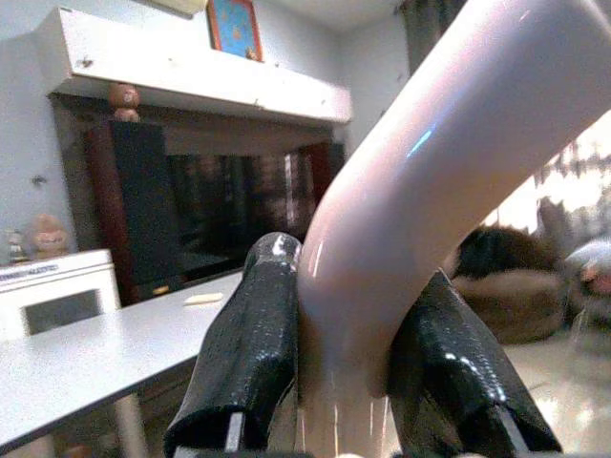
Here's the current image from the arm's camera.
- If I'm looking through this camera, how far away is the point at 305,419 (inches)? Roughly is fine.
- 3 inches
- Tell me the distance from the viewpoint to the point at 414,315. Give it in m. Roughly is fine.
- 0.06 metres
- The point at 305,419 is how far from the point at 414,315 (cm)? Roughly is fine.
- 3 centimetres
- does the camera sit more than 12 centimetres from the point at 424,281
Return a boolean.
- false
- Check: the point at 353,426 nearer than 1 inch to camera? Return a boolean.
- false
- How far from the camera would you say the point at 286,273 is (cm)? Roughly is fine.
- 7 centimetres
